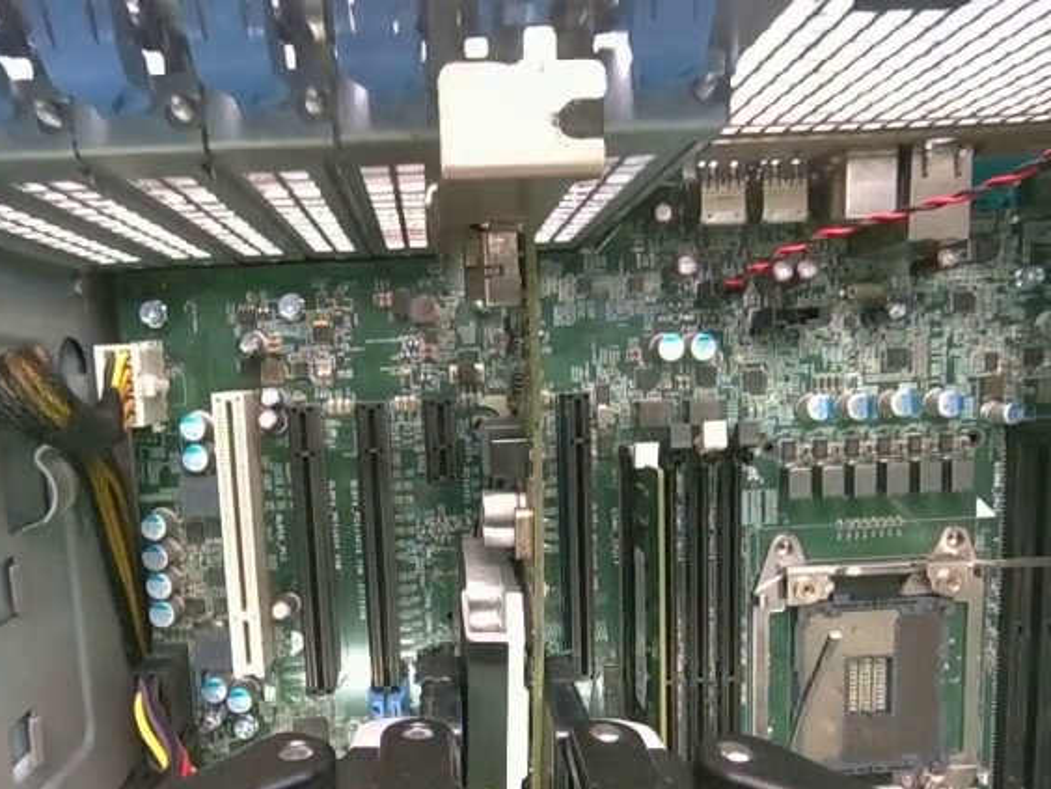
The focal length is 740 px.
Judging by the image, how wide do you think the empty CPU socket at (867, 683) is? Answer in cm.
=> About 4.4 centimetres, judging by the image.
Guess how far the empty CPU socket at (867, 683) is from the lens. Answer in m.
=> 0.239 metres from the camera.
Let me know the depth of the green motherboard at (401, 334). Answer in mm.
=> Roughly 226 millimetres.
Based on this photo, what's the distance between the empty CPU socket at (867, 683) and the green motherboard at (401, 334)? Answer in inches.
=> Approximately 7.5 inches.
